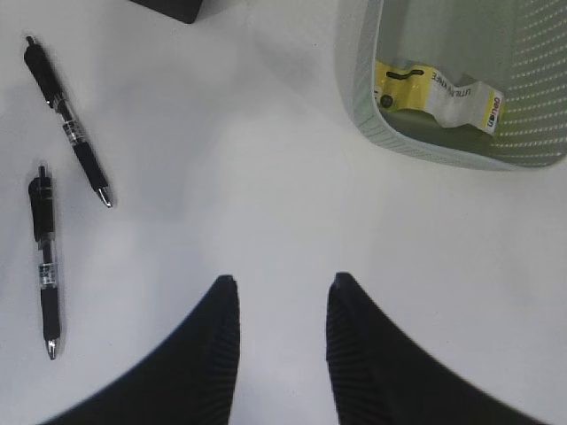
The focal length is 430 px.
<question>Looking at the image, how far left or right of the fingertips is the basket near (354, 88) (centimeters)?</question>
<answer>That's 6.2 cm to the right.</answer>
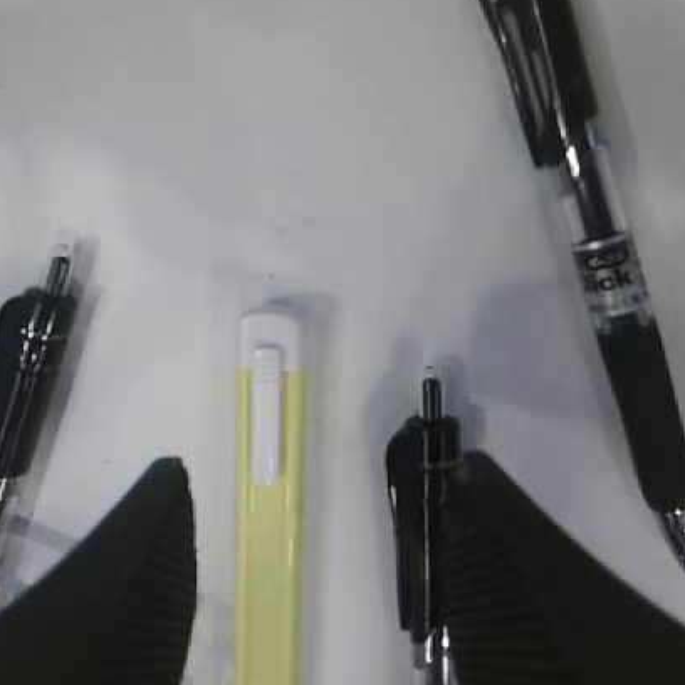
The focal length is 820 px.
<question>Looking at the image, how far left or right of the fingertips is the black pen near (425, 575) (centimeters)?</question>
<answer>That's 2.5 cm to the right.</answer>
